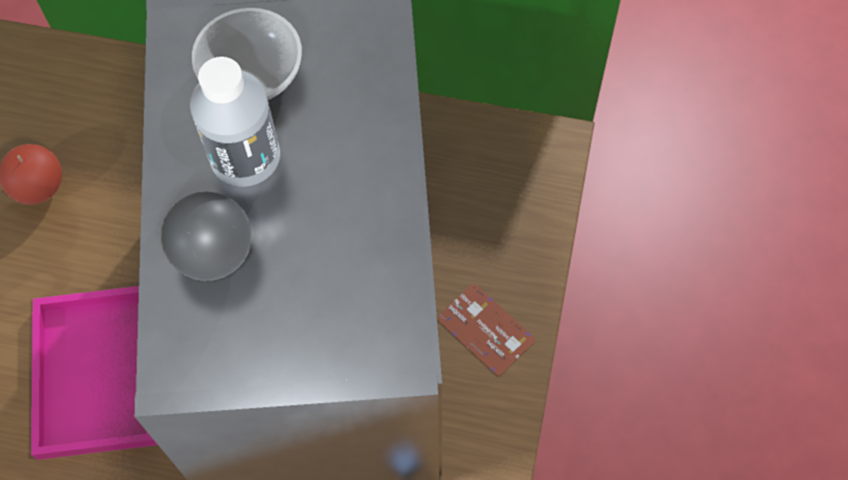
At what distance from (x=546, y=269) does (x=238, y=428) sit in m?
0.418

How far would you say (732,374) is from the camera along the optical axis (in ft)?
6.849

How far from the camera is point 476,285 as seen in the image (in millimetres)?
1210

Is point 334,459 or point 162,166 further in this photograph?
point 334,459

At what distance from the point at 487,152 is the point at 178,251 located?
0.487 m

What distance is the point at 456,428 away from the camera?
1150 millimetres

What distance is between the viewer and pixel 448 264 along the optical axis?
1.220 metres

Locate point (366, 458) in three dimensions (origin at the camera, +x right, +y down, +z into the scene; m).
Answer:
(-0.049, 0.185, 1.023)

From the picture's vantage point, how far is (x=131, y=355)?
1182mm

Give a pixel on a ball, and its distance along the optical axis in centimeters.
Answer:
[206, 236], 85.6 centimeters

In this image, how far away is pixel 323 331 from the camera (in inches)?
35.11

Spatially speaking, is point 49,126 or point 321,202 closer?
point 321,202

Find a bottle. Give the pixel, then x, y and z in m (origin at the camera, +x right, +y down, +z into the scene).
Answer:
[234,123], at (-0.136, -0.083, 0.864)

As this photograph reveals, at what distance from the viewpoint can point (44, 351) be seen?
3.887ft

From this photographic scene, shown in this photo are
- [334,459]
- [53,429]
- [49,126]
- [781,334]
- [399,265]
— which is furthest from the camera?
[781,334]

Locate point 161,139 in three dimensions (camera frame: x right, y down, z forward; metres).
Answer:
(-0.209, -0.080, 0.961)

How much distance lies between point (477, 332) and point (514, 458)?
5.12 inches

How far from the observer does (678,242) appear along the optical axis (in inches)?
86.30

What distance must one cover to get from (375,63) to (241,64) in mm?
109
